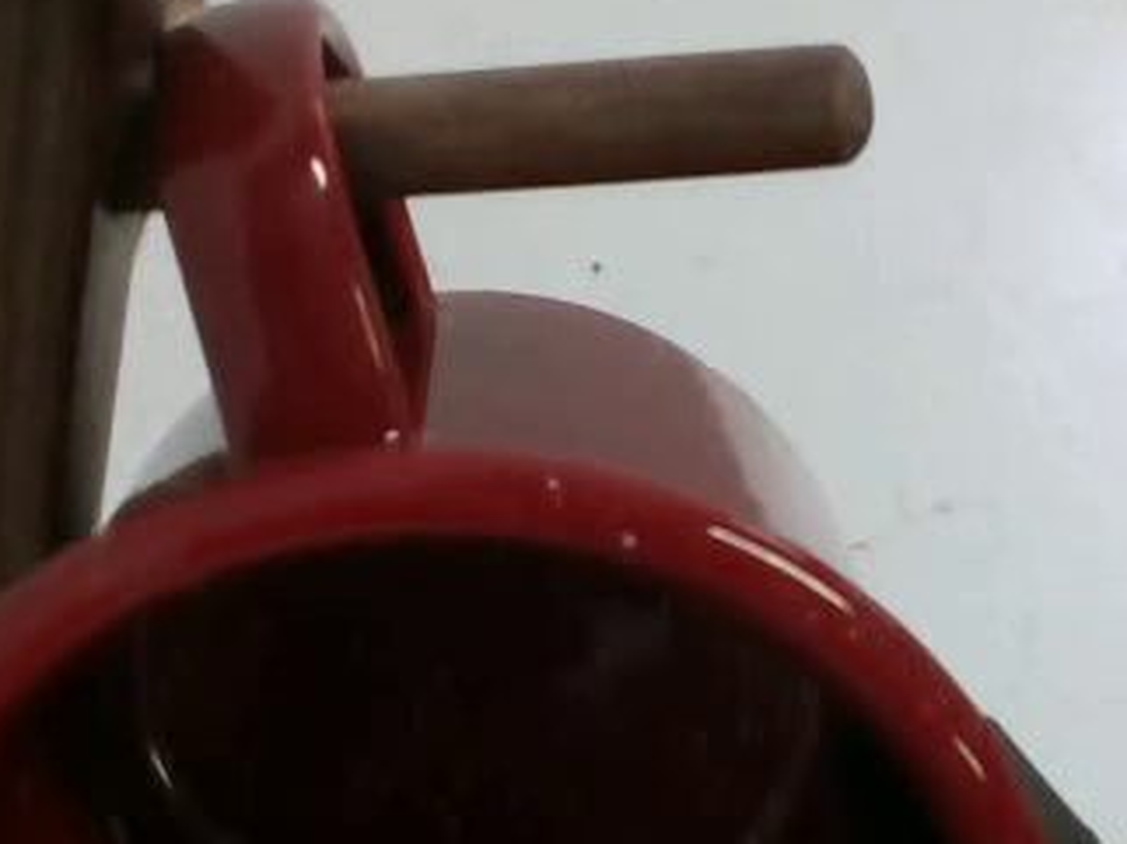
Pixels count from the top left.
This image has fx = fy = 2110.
Guess the length of the wooden peg. Measure in centimeters.
4.0 centimeters

The wooden peg is how far from the camera? Measure in centimeters.
15.6 centimeters

